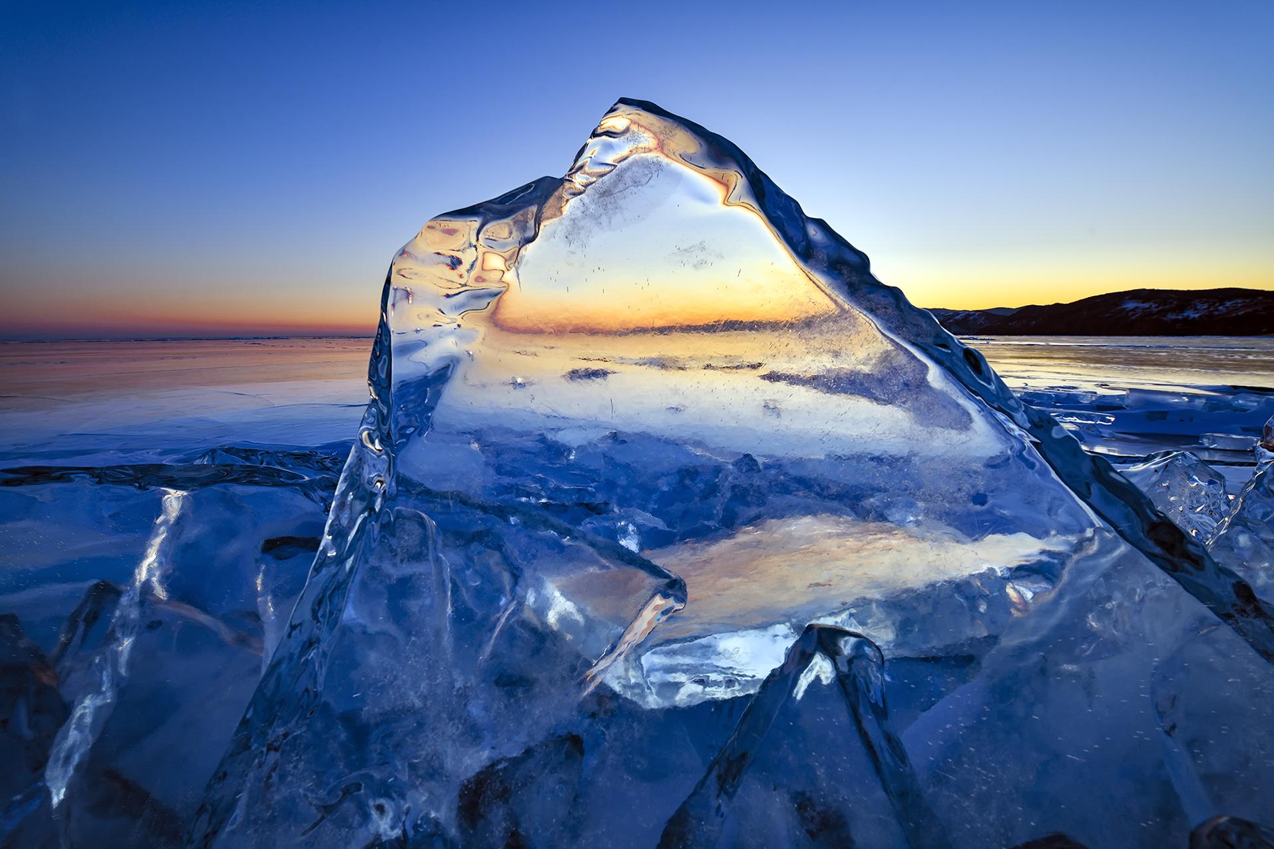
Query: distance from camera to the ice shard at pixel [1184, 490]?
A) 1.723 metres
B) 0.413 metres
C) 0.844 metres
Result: A
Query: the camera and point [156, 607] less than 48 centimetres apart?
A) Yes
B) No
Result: B
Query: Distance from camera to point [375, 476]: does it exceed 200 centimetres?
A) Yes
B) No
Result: B
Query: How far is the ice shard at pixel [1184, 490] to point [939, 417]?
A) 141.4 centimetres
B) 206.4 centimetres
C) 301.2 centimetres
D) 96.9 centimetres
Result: D
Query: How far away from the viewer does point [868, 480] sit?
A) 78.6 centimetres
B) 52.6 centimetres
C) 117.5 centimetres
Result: C
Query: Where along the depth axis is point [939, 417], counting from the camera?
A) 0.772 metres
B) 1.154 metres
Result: B
